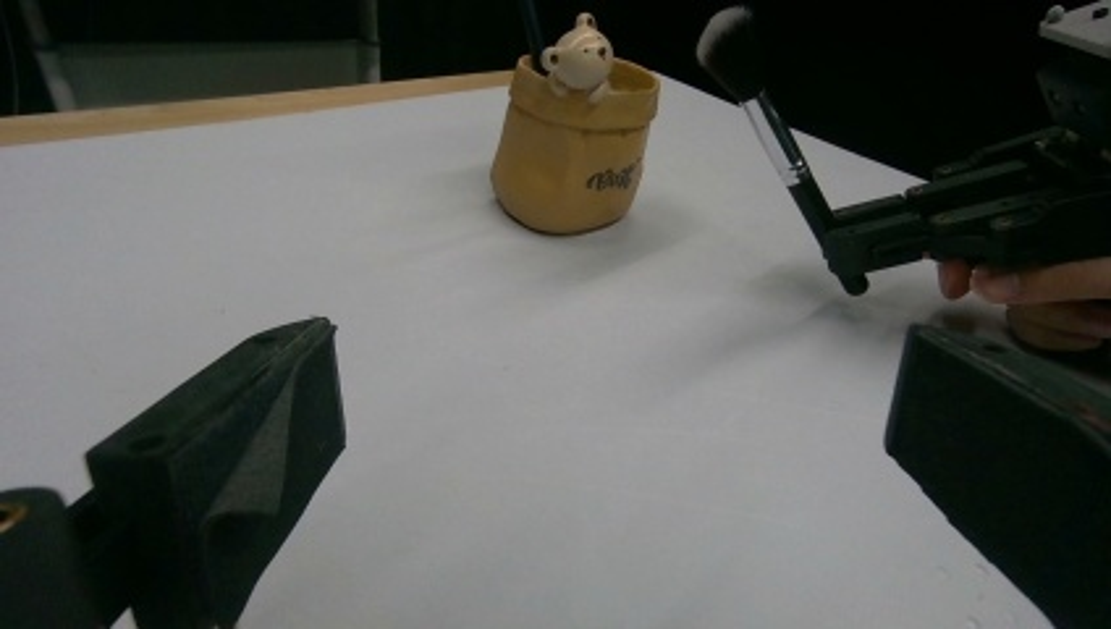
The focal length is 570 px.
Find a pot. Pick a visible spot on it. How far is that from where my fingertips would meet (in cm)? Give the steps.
Where the fingertips would meet: at (604, 352), depth ≈ 11.4 cm
Pot: at (572, 145), depth ≈ 27.9 cm
Forward = object depth - fingertip depth = 27.9 - 11.4 = 16.5 cm
Right of the fingertips ≈ -0.2 cm
Down from the fingertips ≈ -9.1 cm
Distance = √(forward² + right² + down²) = √(16.5² + (-0.2)² + (-9.1)²) = 18.8 cm
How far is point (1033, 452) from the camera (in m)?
0.067
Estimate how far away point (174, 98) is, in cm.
143.2
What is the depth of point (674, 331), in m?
0.260
